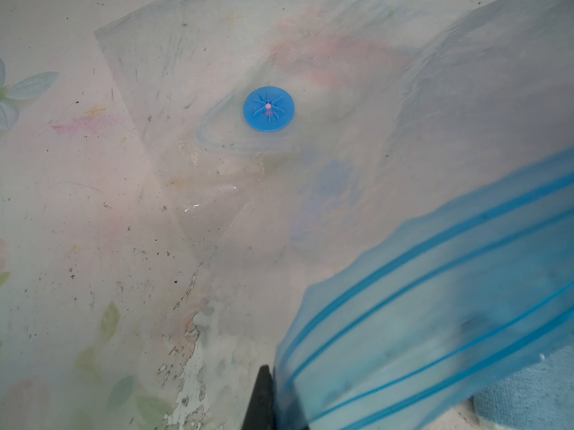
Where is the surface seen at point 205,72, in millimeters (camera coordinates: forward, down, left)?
(279, -149, 93)

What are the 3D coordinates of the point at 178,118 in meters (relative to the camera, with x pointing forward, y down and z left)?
(0.258, -0.095, 0.116)

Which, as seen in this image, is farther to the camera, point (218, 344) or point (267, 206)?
point (267, 206)

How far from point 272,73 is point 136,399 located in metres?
0.32

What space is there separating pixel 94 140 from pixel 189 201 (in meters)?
0.12

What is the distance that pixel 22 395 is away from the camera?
17.1 cm

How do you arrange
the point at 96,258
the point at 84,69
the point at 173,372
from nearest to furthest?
1. the point at 173,372
2. the point at 96,258
3. the point at 84,69

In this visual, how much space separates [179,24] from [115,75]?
0.317ft

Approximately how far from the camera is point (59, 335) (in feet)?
0.61

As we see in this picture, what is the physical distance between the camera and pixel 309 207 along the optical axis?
0.23 metres

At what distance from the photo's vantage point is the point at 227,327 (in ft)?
0.63

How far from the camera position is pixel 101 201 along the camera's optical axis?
0.23m

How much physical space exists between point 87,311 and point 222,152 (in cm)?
17.8

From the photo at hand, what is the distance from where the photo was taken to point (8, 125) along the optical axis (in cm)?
25.1

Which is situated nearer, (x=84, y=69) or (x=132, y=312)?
(x=132, y=312)

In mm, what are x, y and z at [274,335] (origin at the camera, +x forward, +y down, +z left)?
(192, 92, 11)

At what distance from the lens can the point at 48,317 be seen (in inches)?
7.51

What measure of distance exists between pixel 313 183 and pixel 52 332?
0.837 feet

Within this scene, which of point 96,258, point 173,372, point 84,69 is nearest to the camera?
point 173,372

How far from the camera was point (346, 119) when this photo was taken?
26.2 centimetres

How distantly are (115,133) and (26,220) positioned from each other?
0.372 feet

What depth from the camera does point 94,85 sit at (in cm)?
27.0

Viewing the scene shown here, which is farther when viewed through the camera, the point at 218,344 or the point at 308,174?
the point at 308,174
